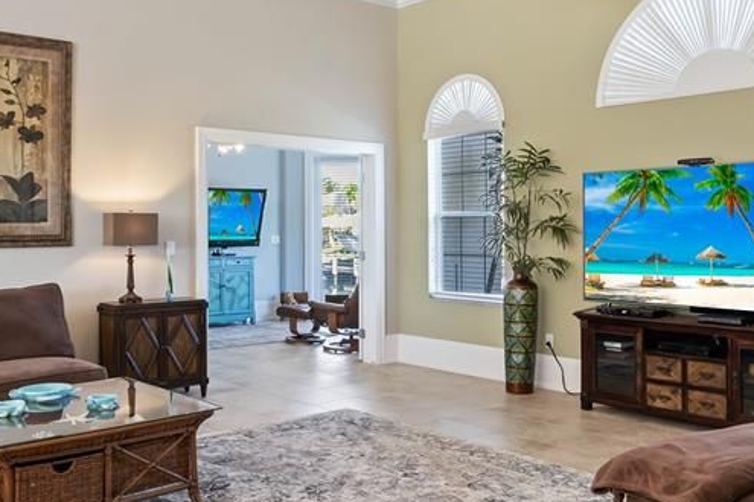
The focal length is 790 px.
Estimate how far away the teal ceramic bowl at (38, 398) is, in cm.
363.5
